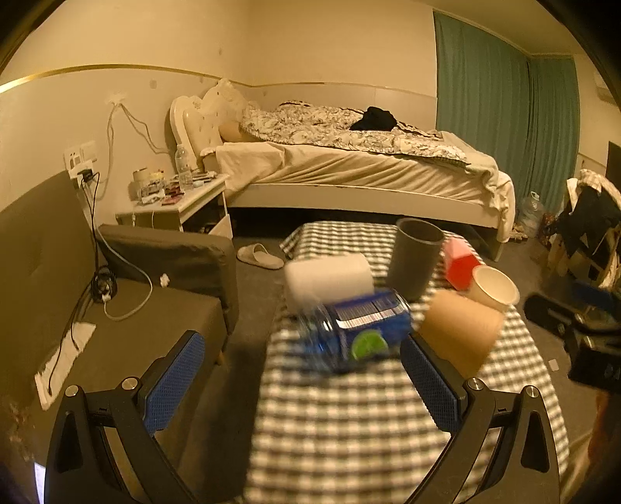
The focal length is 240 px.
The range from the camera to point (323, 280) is 10.5 inches.
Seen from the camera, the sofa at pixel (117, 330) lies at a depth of 19.5 inches.
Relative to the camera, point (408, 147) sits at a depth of 42.0 inches.
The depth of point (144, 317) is 21.4 inches.
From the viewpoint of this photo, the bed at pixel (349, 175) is 45.9 inches away.
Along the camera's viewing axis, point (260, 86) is 83.4 inches out.
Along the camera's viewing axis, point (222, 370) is 29.5 inches out.
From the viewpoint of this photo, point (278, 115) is 56.3 inches away.
